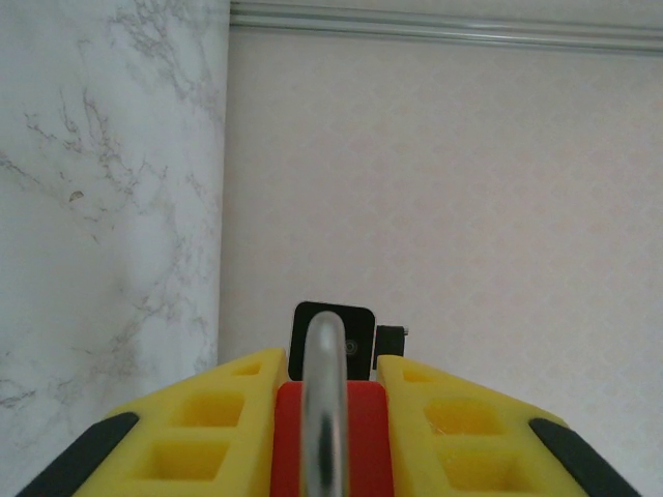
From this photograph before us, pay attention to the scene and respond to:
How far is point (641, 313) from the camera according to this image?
75.4 cm

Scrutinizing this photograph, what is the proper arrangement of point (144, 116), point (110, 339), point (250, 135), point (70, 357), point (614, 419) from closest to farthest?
point (70, 357) → point (110, 339) → point (144, 116) → point (250, 135) → point (614, 419)

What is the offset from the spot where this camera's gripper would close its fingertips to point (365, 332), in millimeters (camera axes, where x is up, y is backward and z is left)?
(-14, -112, -17)

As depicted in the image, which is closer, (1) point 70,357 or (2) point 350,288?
(1) point 70,357

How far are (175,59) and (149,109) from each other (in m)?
0.094

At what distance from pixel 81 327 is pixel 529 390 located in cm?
75.1

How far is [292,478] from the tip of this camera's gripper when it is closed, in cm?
2.9

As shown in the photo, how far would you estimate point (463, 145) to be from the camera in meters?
0.734

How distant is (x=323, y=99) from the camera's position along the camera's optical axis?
2.354ft

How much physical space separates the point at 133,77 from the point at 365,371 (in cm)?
27.0

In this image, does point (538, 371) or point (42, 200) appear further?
point (538, 371)

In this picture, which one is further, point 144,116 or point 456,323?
point 456,323

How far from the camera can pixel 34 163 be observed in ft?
0.639

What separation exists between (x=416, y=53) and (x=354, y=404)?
0.771m

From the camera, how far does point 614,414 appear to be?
0.752 m

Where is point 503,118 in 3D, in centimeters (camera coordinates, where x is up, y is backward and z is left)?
(23.5, -74.0, -31.9)

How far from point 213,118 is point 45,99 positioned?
0.384m

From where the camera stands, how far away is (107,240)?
27.0 centimetres

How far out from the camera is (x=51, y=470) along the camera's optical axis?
0.173 ft

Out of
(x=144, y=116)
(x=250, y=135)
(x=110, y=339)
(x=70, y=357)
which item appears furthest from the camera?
(x=250, y=135)

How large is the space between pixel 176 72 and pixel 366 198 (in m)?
0.395

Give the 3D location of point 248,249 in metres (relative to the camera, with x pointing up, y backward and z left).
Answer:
(-0.004, -0.701, 0.142)

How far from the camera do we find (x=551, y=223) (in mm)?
743

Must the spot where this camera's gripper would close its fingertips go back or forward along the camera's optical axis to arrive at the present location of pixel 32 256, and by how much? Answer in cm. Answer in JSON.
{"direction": "forward", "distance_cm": 10.0}

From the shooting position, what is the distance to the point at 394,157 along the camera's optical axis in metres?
0.725

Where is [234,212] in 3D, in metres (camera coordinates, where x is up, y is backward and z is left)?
(0.059, -0.700, 0.165)

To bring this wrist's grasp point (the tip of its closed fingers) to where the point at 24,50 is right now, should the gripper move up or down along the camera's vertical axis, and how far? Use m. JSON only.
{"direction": "up", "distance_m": 0.120}
